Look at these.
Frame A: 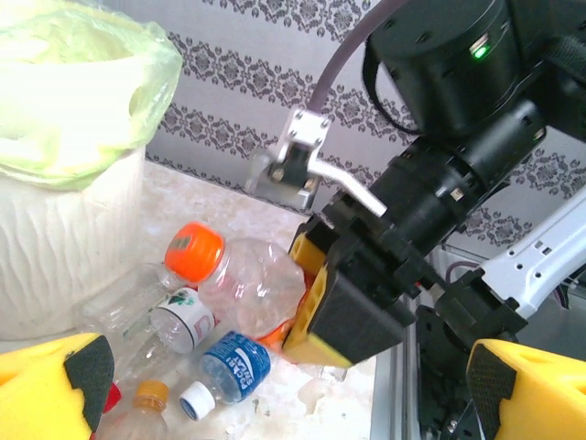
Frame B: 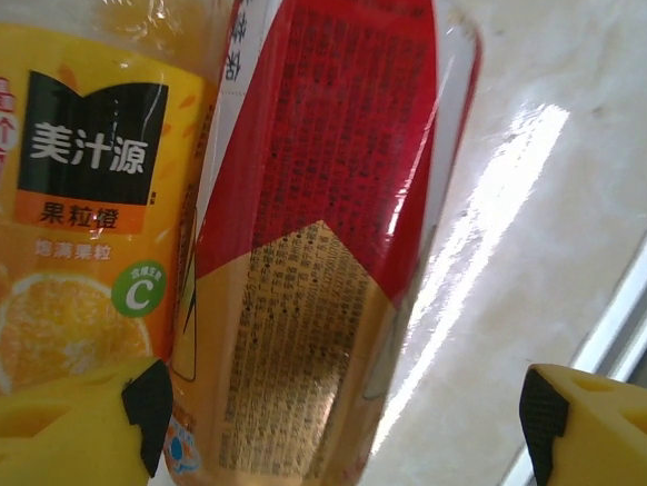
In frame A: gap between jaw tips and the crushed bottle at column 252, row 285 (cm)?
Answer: 10.5 centimetres
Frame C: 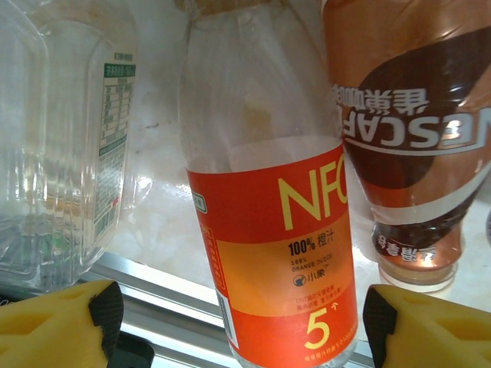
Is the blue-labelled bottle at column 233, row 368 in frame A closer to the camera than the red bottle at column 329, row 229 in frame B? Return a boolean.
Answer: False
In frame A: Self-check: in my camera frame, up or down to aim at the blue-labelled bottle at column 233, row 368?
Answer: Down
